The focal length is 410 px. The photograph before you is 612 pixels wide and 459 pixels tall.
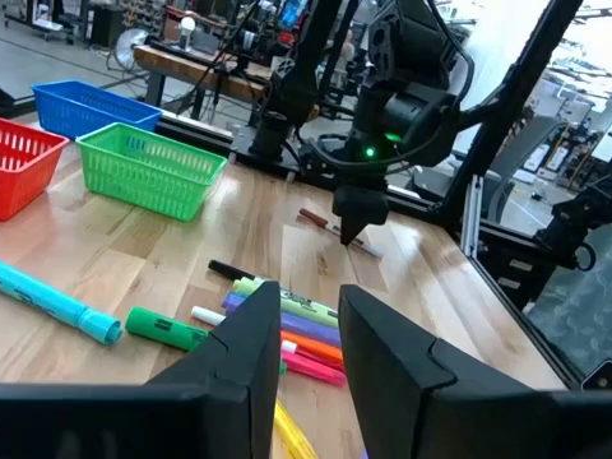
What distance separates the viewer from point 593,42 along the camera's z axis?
328.2cm

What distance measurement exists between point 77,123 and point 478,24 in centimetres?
367.3

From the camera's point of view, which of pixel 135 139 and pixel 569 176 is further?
pixel 569 176

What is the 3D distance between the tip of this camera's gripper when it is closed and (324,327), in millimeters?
267

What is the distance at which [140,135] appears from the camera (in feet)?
1.80

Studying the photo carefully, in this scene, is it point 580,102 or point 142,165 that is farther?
point 580,102

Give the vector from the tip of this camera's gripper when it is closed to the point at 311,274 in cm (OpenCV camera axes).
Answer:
(0.3, 3.2, 36.8)

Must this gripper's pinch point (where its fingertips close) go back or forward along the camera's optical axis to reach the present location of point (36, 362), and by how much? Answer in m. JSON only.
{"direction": "forward", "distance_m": 0.147}

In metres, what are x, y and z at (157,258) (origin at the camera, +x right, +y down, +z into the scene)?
(-0.148, 0.028, 0.400)

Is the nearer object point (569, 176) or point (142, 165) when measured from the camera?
point (142, 165)

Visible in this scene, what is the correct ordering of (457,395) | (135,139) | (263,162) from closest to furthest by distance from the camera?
1. (457,395)
2. (135,139)
3. (263,162)

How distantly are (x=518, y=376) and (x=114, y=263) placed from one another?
422mm

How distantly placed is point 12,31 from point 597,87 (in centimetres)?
507.3

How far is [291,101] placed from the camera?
679 mm

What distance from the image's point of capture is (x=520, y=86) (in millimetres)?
698

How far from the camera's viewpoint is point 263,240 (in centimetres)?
51.0

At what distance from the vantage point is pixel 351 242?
0.60 m

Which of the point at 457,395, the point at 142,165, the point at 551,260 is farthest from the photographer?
the point at 551,260

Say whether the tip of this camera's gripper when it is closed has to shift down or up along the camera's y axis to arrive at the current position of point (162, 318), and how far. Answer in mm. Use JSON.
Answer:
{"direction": "down", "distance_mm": 47}

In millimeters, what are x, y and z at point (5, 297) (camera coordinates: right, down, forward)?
(-224, 51, 291)

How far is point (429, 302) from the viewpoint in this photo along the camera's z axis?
518mm

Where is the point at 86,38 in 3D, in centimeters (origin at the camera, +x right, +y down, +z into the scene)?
(-210.5, -182.3, 380.8)

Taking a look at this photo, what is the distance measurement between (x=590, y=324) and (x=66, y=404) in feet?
9.62

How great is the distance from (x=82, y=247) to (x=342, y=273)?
11.38 inches

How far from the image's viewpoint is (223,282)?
0.41 metres

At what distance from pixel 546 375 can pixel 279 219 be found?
14.39 inches

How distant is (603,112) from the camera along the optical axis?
317.5cm
